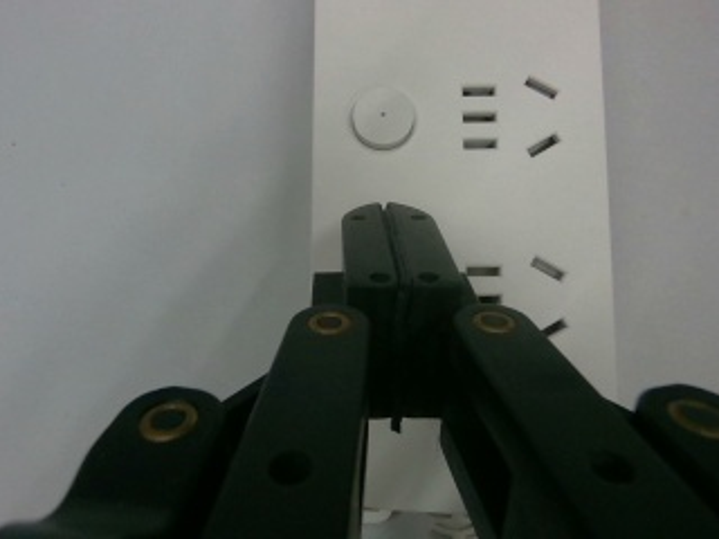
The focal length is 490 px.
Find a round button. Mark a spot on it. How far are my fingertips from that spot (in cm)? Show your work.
Where the fingertips would meet: pixel (394, 278), depth ~ 11.2 cm
Round button: pixel (383, 120), depth ~ 11.4 cm
Forward = object depth - fingertip depth = 11.4 - 11.2 = 0.2 cm
Right of the fingertips ~ -0.2 cm
Down from the fingertips ~ -3.7 cm
Straight-line distance = sqrt(forward**2 + right**2 + down**2) = sqrt(0.2**2 + (-0.2)**2 + (-3.7)**2) = 3.7 cm
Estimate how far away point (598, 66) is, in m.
0.114
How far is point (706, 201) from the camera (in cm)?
13.8
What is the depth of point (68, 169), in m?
0.152
